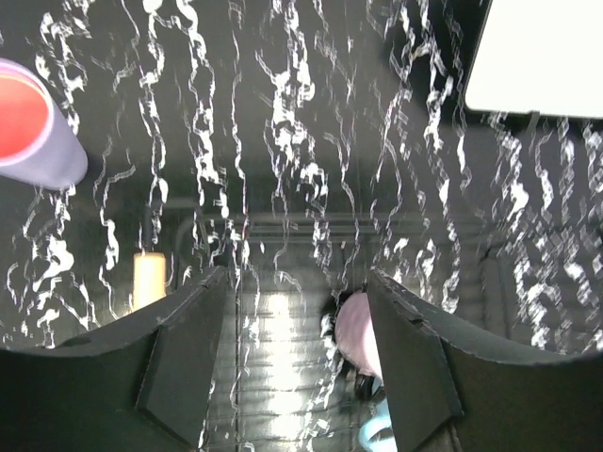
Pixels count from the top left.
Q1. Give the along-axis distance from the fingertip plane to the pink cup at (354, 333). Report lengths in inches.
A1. ~3.0 in.

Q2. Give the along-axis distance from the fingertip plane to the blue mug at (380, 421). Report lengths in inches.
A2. ~0.5 in.

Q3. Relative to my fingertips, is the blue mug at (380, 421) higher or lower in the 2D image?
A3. Lower.

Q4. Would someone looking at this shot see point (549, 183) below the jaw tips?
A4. No.

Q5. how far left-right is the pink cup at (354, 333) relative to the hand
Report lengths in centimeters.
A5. Right by 5.3 cm.

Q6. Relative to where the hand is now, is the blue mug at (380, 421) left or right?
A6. Right.

